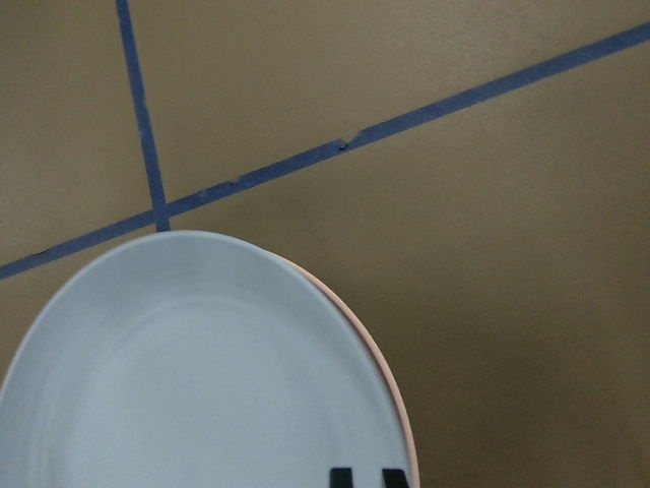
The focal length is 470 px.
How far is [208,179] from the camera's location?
12.04 inches

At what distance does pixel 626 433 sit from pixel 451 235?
0.124 m

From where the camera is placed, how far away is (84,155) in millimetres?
337

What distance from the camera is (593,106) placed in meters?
0.253

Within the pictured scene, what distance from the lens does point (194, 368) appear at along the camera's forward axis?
0.250m

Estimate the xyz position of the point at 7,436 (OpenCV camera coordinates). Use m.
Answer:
(-0.166, 0.101, 0.244)

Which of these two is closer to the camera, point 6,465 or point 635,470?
point 635,470

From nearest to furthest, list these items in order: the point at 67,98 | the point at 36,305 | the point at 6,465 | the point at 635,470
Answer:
the point at 635,470, the point at 6,465, the point at 36,305, the point at 67,98

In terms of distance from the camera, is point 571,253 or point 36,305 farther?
point 36,305

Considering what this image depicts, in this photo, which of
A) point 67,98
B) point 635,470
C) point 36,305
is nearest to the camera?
point 635,470

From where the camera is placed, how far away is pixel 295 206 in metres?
0.286

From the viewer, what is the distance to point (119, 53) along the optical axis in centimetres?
35.0

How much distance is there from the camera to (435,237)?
26.1cm

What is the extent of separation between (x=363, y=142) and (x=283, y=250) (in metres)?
0.081

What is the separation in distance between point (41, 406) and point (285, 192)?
0.588 feet

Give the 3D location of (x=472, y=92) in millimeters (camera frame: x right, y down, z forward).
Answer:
(85, -87, 271)

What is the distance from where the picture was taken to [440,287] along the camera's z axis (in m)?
0.255

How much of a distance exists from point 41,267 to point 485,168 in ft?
0.983

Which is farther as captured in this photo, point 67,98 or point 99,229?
point 67,98

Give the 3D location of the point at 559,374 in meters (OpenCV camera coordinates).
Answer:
(0.115, 0.065, 0.232)

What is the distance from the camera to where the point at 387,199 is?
272mm

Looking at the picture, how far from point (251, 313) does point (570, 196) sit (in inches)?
7.12

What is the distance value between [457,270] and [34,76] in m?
0.354
